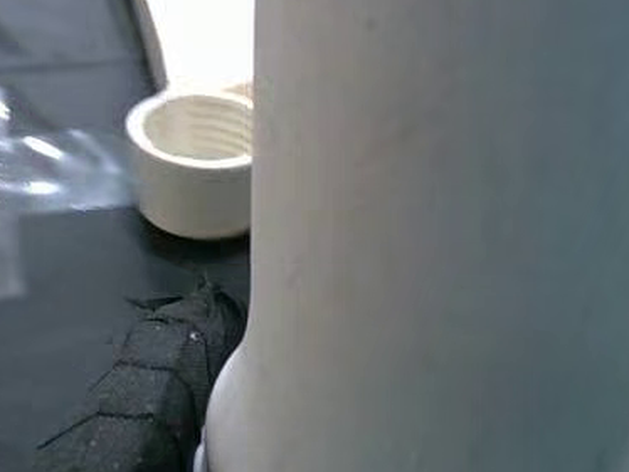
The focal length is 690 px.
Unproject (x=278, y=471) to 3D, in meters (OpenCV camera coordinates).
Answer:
(-0.003, 0.021, 0.060)

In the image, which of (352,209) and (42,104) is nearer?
(352,209)

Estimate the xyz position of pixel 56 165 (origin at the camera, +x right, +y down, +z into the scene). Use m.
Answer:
(-0.117, -0.032, 0.311)

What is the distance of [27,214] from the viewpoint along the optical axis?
0.28 meters

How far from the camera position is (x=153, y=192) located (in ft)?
0.85

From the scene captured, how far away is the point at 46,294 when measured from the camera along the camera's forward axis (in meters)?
0.25

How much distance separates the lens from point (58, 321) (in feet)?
0.78

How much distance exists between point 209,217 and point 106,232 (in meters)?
0.05

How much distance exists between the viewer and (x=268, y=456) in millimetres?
61

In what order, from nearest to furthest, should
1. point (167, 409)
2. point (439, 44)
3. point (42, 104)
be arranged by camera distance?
point (439, 44), point (167, 409), point (42, 104)

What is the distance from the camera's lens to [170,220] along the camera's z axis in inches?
10.41

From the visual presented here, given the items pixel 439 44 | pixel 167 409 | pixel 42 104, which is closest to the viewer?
pixel 439 44

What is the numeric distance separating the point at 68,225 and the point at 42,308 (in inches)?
1.86

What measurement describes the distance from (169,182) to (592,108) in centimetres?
21.7

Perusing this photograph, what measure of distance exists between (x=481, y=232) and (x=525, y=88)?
0.44 inches

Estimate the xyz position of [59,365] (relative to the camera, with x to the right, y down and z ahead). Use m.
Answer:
(-0.083, 0.042, 0.224)

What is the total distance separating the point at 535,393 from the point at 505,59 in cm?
2.6

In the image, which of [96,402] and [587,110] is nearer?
[587,110]

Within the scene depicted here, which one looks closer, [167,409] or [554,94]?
[554,94]

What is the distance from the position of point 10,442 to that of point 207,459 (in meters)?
0.15

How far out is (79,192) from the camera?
0.977 ft

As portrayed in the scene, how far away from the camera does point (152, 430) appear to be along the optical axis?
65 millimetres

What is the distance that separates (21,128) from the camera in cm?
33.2
